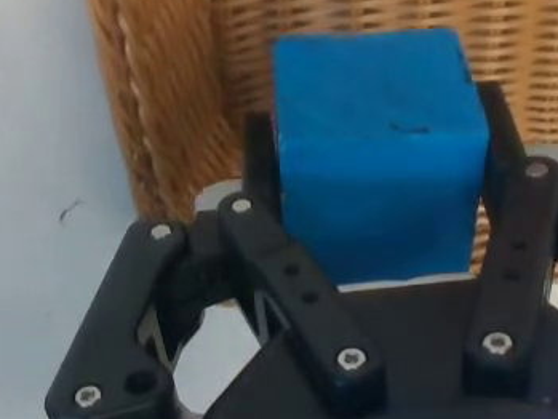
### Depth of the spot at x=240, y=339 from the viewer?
0.477 m

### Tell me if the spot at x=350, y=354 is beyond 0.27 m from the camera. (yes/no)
no

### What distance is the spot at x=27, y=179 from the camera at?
0.419 m

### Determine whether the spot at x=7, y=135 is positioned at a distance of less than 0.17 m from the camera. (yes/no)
no

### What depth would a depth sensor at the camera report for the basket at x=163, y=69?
0.328 m

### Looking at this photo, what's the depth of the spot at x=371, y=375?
0.130 m

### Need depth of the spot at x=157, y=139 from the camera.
0.326 m

